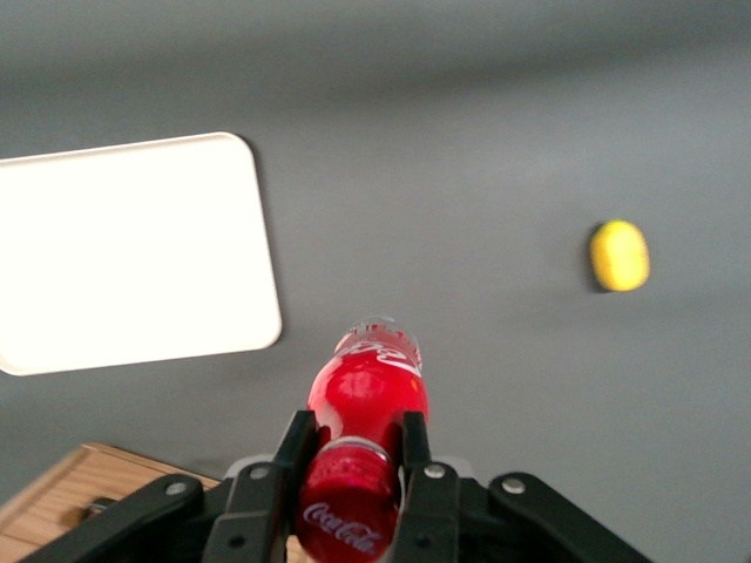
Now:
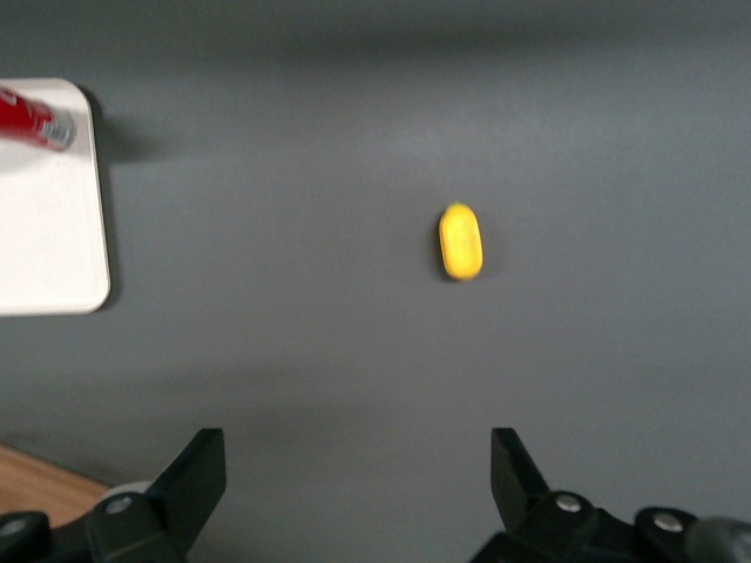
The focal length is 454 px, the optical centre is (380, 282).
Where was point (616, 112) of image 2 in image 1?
out of view
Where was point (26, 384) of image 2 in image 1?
[209, 418]
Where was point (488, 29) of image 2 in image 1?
[643, 38]
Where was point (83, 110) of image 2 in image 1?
[246, 158]
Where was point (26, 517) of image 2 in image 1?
on the gripper
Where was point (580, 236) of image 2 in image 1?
[733, 238]
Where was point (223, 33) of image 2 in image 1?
[377, 68]
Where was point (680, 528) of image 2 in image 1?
on the gripper
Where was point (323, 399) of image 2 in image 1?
[485, 411]
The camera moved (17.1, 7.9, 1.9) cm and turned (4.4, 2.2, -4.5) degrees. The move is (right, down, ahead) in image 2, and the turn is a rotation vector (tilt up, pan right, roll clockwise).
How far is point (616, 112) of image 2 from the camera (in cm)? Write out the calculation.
In image 1: out of view, so can't triangulate
Depth ≈ 53.4 cm
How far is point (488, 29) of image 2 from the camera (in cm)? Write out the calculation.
In image 1: (643, 38)
Lens distortion: small
Corrected for the turn = (643, 38) rotated by (-4.4, -2.2, 4.5) degrees = (627, 105)
Shift in x = 627 − 488 = 139 px
Pixels from centre = 627 − 380 = 247 px
Depth = (focal length × move right − pixels from centre × move ahead) / shift = (454 × 17.1 − 247 × 1.9) / 139 = (7763.4 − 469.3) / 139 = 7294.1 / 139 = 52.5 cm
